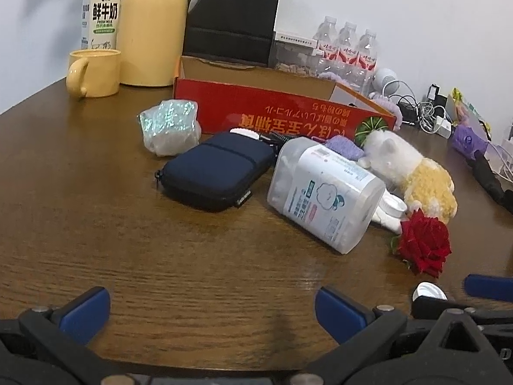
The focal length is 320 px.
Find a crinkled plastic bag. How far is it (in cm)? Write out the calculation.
Pixel: (170, 129)
Endpoints: (142, 131), (198, 124)
Span in the image = sqrt((198 - 142)^2 + (131 - 124)^2) = 56 px
Actual span: about 5.8 cm
Depth = focal length * actual span / span in the image = 320 * 5.8 / 56 = 33.1 cm
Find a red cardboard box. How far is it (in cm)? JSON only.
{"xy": [285, 111], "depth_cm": 40.3}
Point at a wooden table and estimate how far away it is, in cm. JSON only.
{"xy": [21, 202], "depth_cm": 24.2}
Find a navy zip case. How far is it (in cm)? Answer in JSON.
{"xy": [220, 172], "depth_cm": 27.5}
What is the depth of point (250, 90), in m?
0.382
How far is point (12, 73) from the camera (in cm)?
79.7
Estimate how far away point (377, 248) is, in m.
0.257
